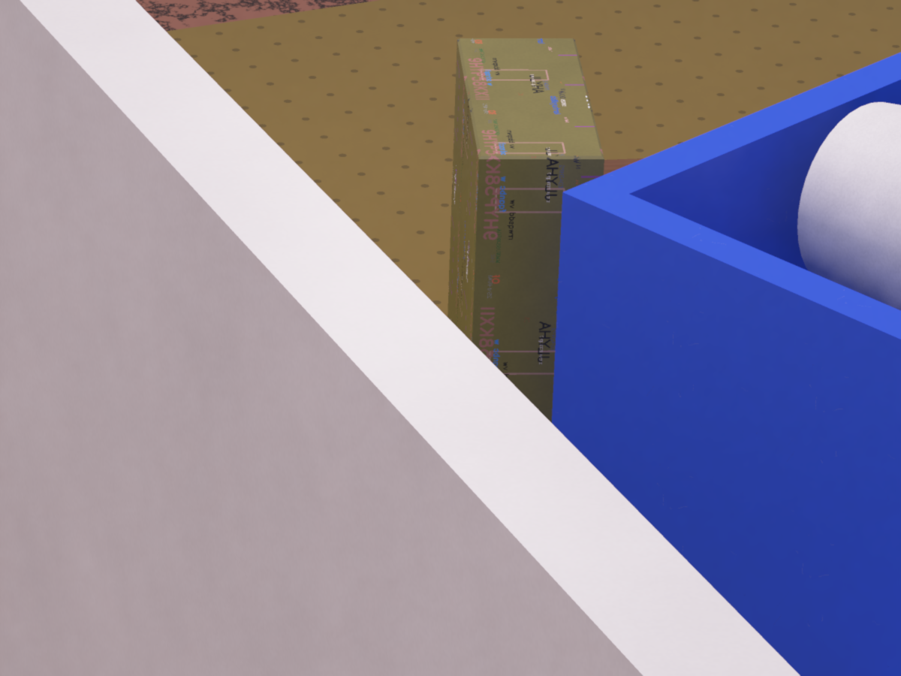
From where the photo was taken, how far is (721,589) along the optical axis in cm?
122.0

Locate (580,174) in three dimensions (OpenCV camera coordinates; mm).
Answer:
(40, -50, 1255)

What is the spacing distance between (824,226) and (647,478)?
0.095m

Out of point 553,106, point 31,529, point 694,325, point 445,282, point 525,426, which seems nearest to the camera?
point 525,426

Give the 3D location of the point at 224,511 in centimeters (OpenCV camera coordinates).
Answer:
(-3.9, 3.0, 71.1)

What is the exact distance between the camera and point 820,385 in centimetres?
116.4

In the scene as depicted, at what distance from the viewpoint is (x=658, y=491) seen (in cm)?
122.6

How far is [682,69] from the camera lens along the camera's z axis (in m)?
1.732

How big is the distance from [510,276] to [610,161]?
237 millimetres

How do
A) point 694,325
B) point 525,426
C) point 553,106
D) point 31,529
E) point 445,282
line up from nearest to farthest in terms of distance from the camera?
point 525,426 < point 31,529 < point 694,325 < point 553,106 < point 445,282

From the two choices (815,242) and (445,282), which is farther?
(445,282)

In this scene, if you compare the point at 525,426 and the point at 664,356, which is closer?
the point at 525,426

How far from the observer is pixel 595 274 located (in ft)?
3.989

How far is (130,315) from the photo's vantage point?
740mm

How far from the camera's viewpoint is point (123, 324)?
745 millimetres

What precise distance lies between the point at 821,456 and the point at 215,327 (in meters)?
0.496

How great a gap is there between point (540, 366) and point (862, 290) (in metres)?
0.106

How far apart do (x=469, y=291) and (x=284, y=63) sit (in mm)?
455

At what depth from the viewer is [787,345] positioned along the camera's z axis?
3.835ft

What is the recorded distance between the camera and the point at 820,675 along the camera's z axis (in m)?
1.201

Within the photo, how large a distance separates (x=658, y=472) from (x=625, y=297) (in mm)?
54

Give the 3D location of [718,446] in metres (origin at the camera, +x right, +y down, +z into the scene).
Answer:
(0.078, 0.031, 1.201)

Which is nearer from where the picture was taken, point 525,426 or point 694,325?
point 525,426
